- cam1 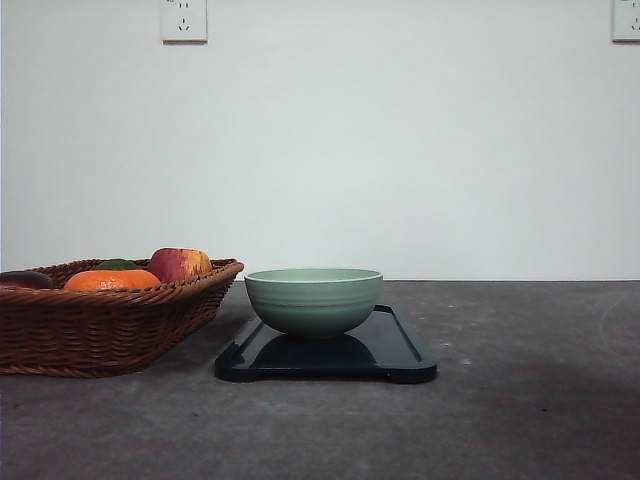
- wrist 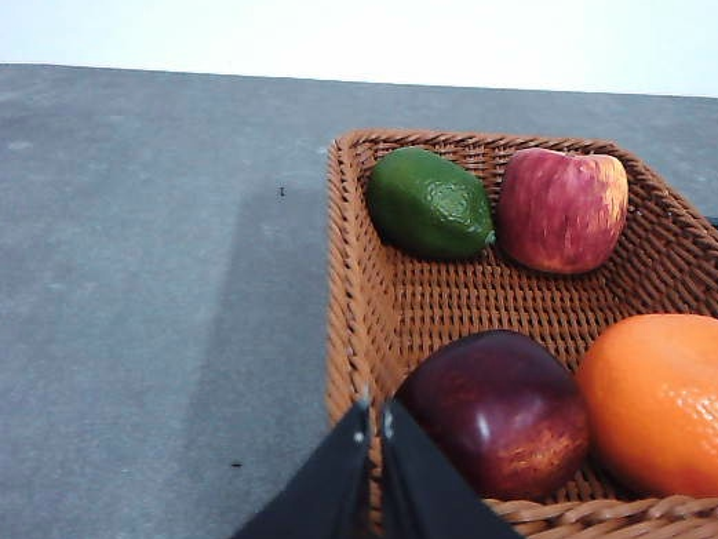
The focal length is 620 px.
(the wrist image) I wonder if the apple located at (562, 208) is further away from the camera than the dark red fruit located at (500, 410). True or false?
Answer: True
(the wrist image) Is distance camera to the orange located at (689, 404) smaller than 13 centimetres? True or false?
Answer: False
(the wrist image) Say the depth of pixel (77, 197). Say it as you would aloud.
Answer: Forty-four centimetres
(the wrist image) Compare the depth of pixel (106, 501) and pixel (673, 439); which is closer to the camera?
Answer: Pixel (673, 439)
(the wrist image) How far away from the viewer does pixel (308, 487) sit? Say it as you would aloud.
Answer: Nine centimetres
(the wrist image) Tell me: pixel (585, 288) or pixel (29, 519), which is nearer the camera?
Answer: Pixel (29, 519)
